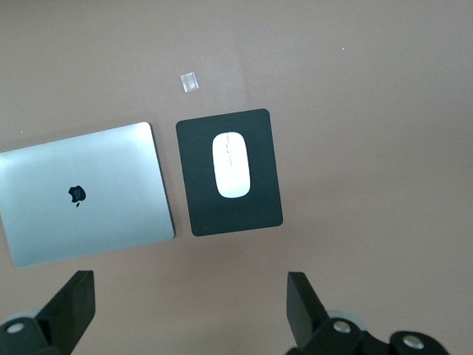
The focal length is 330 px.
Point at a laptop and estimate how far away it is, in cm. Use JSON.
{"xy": [84, 194], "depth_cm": 57.7}
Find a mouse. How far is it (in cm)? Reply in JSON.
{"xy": [231, 161], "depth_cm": 56.9}
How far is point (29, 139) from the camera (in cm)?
58.3
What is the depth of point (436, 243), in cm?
56.6
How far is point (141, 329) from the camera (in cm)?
60.5
